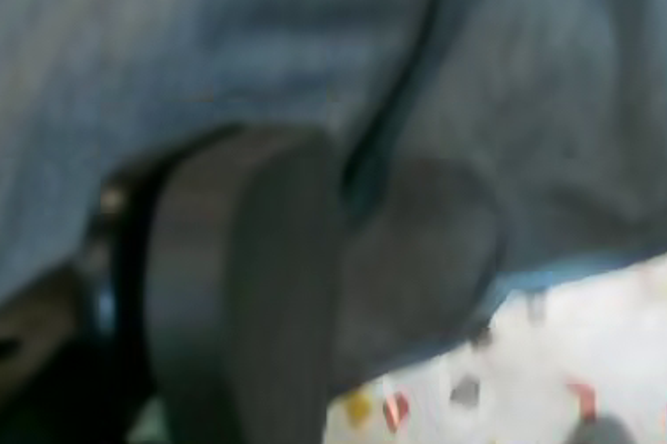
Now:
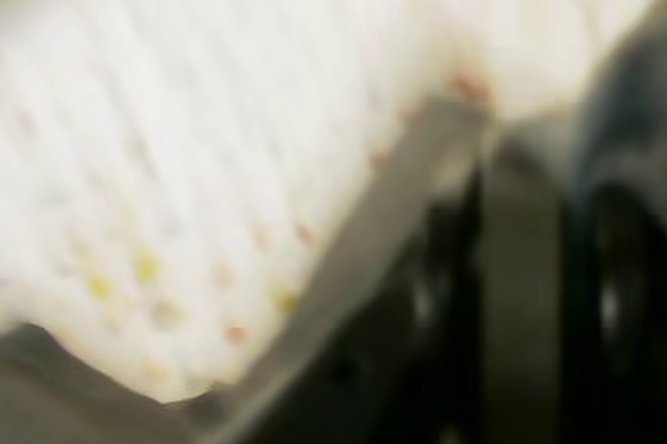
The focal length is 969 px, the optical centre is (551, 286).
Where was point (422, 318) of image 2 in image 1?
on the gripper
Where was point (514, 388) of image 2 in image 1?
moved
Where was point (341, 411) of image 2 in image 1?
on the gripper
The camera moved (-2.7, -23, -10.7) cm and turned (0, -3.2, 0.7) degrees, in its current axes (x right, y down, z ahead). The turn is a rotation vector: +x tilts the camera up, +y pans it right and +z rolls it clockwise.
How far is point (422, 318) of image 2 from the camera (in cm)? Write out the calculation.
In image 1: it moves with the camera, so can't triangulate
Depth ≈ 9.0 cm
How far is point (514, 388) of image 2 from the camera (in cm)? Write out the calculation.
In image 1: it moved, so can't triangulate
Depth ≈ 9.4 cm
